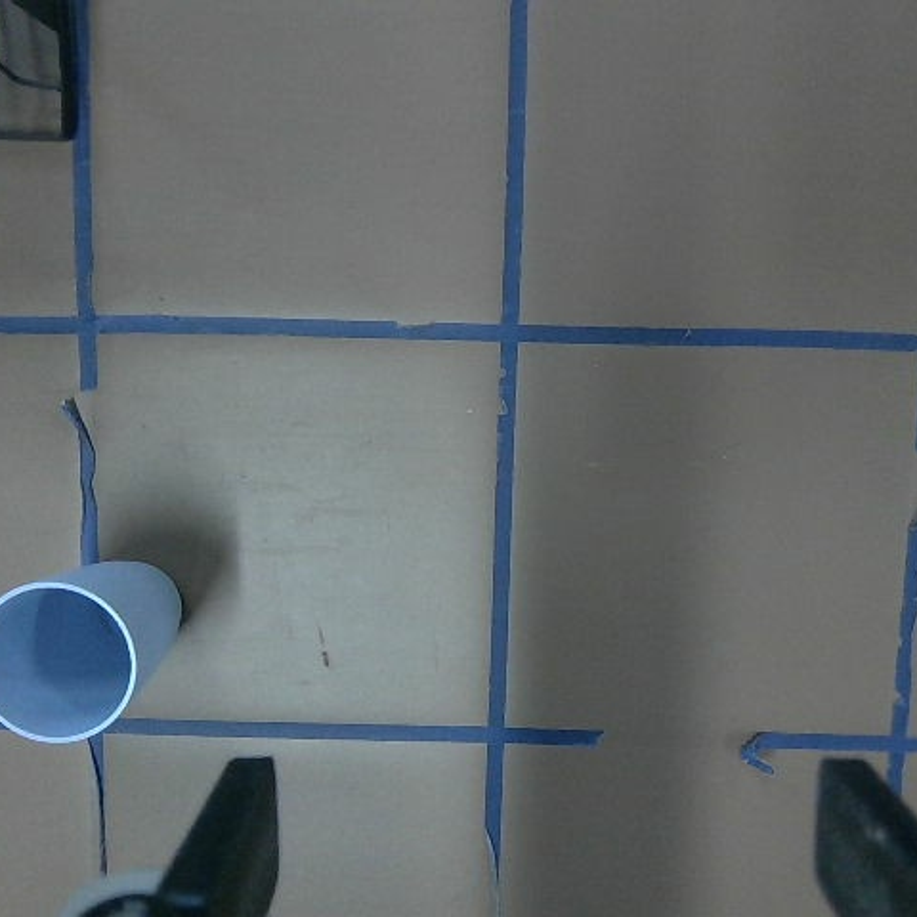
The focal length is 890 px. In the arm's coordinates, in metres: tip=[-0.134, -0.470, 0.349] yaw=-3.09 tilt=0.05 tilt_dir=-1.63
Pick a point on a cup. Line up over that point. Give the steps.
Cup: at (65, 648)
Where the gripper would land: (494, 519)
Offset right in the picture ≈ -0.240 m
Offset up in the picture ≈ -0.063 m
Picture right, in the arm's axes = (cos(yaw), sin(yaw)) = (cos(-3.09), sin(-3.09)) = (-0.999, -0.052)
Picture up, in the arm's axes = (-sin(yaw), cos(yaw)) = (0.052, -0.999)
Move = offset right * picture right + offset up * picture up = -0.240 * (-0.999, -0.052) + (-0.063) * (0.052, -0.999) = (0.236, 0.075) m
Target = tip + move = (-0.134, -0.470) + (0.236, 0.075) = (0.102, -0.395) m
Length of the move = sqrt(0.236^2 + 0.075^2) = 0.248 m
Lined up before moving (within 0.02 m)? 0.248 >= 0.02, so no
